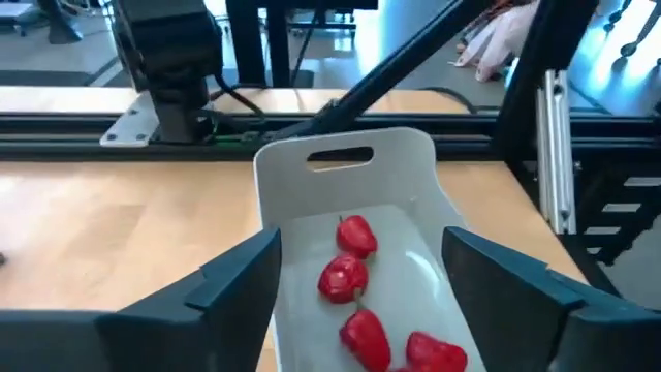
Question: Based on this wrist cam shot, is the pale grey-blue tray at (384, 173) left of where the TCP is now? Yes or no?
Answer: no

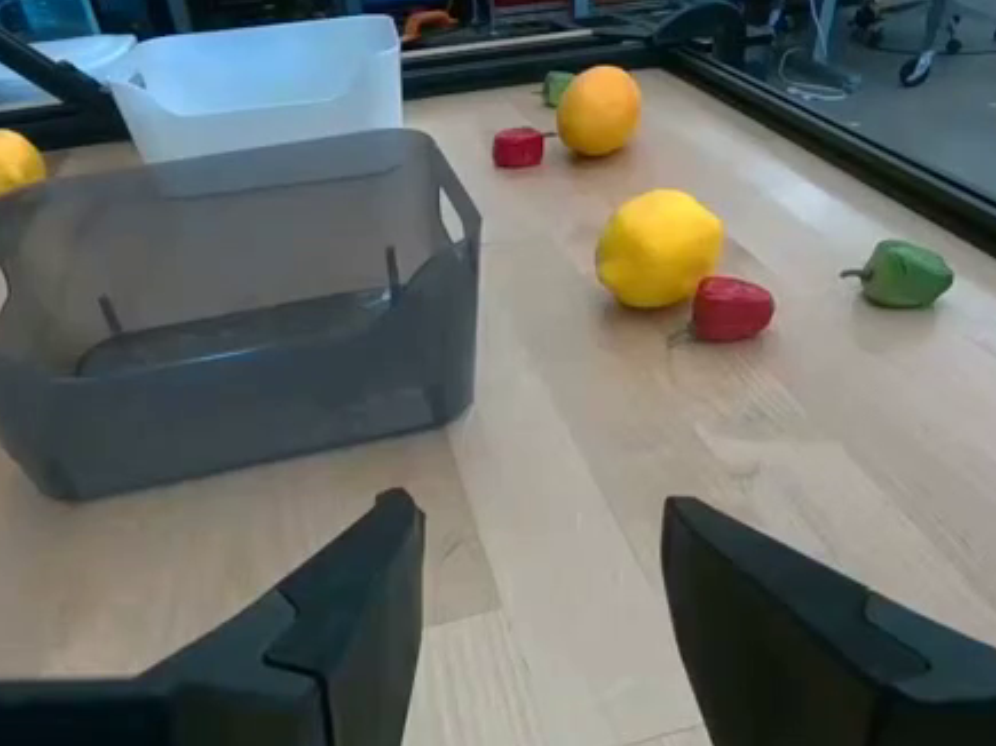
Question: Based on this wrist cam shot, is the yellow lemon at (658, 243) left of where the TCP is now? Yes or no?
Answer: no

